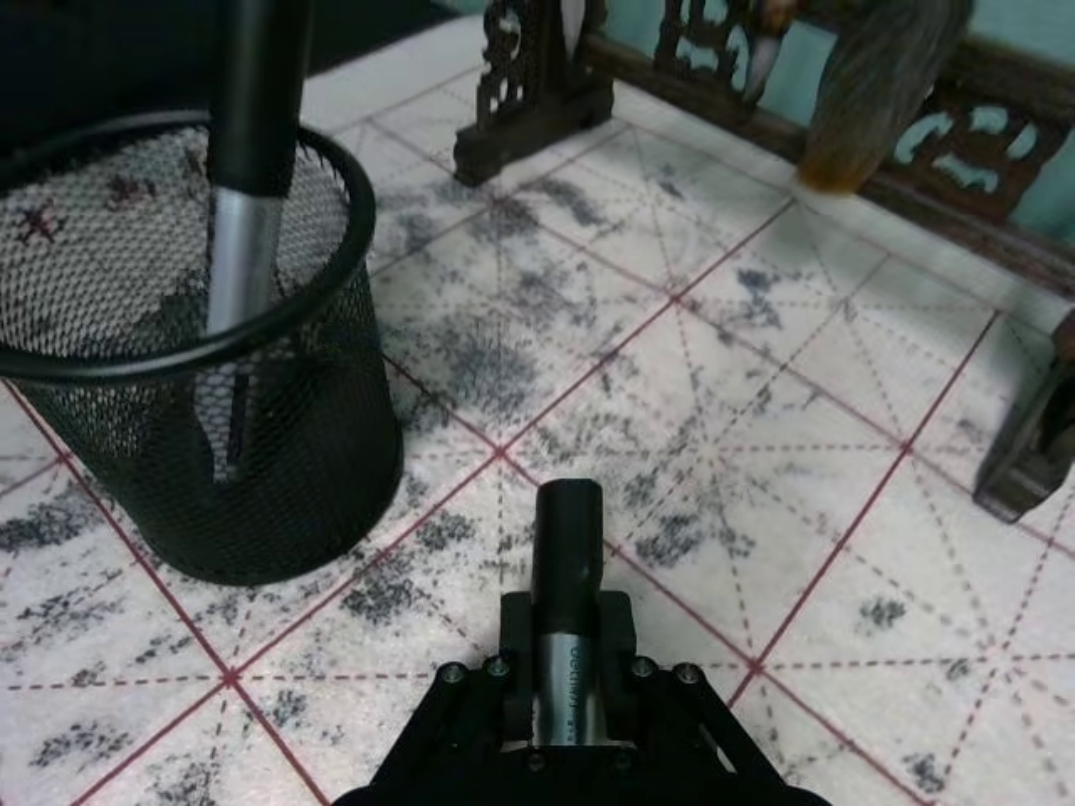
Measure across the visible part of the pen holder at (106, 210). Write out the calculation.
Real size ≈ 12.7 cm
Edge pixels: (167, 112), (220, 581)
Size in pixels = sqrt((220 - 167)^2 + (581 - 112)^2) = 472 px
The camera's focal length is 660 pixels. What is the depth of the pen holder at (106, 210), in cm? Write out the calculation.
Distance = focal length * real size / size in pixels = 660 * 12.7 / 472 = 17.8 cm
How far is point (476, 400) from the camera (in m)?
0.235
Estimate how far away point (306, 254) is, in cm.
18.6
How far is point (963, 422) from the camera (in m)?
0.238
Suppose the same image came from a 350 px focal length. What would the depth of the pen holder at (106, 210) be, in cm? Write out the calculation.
Distance = focal length * real size / size in pixels = 350 * 12.7 / 472 = 9.4 cm
